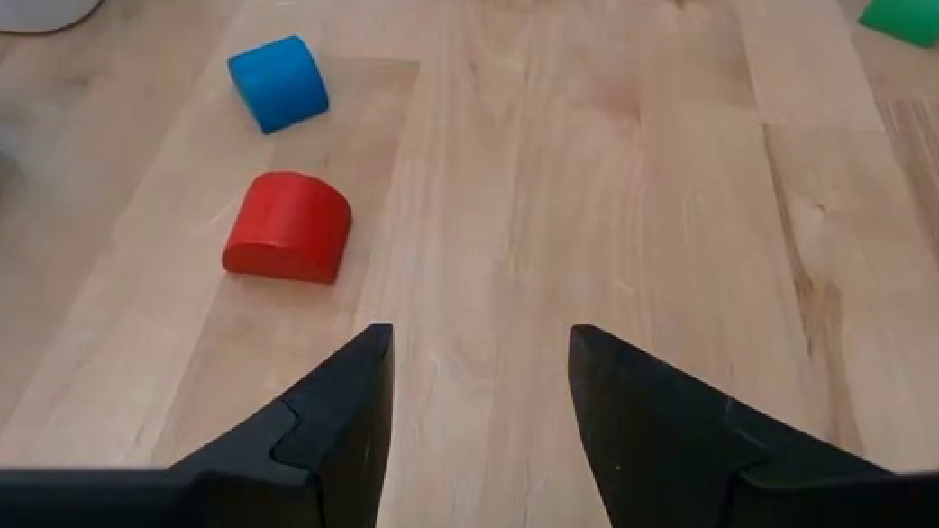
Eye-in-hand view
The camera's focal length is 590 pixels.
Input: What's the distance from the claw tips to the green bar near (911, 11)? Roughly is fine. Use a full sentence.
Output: The distance separating the green bar near (911, 11) from the fingertips is 0.27 meters.
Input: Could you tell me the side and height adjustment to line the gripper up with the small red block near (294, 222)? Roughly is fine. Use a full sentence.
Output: Before approaching the small red block near (294, 222), the arm must first move 0.05 meters to the left and 0.00 meters up.
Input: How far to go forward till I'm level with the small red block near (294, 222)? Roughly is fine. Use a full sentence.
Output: Counting only the direction the gripper points, the small red block near (294, 222) is ahead of the jaw tips by 0.08 meters.
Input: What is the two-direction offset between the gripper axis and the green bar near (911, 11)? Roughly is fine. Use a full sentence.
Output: The gripper should go 0.20 meters to the right and 0.07 meters up.
